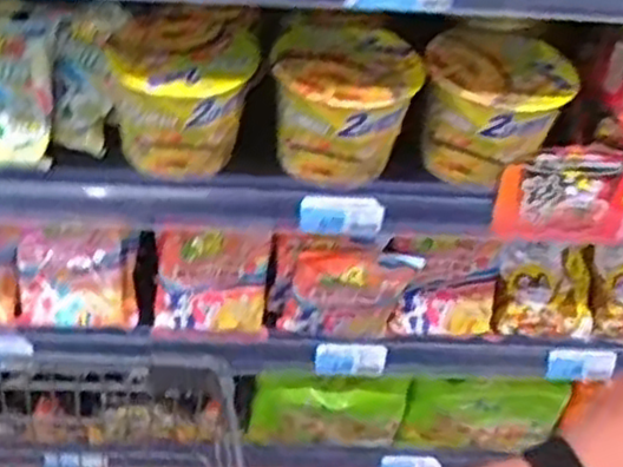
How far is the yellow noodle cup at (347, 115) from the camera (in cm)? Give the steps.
Opposite edges: (347, 22), (347, 187)
Actual span: about 15.7 cm
Span in the image = 187 - 22 = 165 px
Focal length: about 850 px
Distance from the camera = focal length * actual span / span in the image = 850 * 15.7 / 165 = 80.9 cm
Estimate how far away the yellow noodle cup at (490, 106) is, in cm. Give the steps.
Opposite edges: (491, 29), (491, 188)
Actual span: about 15.2 cm
Span in the image = 188 - 29 = 159 px
Distance from the camera = focal length * actual span / span in the image = 850 * 15.2 / 159 = 81.3 cm
